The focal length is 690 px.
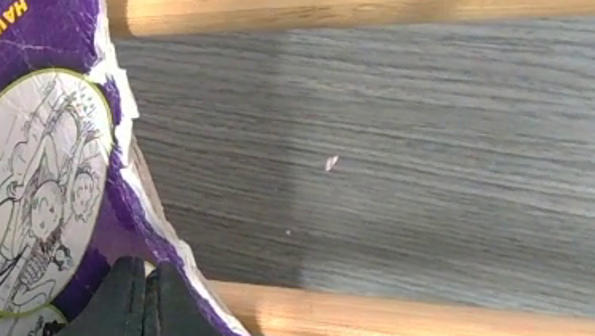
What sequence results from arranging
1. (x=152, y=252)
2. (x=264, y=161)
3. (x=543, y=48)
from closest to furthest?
(x=152, y=252) → (x=543, y=48) → (x=264, y=161)

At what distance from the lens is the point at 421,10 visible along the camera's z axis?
104mm

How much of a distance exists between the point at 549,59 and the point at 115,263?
150 mm

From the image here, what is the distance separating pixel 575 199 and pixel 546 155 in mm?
15

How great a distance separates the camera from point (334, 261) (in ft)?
0.788

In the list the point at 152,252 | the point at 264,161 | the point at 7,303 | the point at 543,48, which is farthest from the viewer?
the point at 264,161

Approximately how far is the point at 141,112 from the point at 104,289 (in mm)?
143

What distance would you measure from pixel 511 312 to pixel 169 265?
0.104m

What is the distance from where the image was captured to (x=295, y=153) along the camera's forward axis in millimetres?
239

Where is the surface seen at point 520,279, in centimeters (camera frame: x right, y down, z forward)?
(6.7, 3.5, 22.8)

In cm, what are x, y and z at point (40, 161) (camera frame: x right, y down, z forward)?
(-4.1, -0.1, 10.5)

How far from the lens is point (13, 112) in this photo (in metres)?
0.099

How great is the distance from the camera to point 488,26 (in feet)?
0.730

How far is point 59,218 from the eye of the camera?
0.111 metres

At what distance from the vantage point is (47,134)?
0.347ft

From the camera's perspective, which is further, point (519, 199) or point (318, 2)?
point (519, 199)

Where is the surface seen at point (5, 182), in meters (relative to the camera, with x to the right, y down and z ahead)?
(-0.044, 0.002, 0.098)

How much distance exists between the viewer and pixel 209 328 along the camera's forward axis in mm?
100

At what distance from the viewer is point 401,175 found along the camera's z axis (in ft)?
0.763

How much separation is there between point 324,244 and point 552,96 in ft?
0.269

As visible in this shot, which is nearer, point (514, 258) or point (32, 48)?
point (32, 48)

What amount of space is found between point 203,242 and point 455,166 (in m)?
0.089
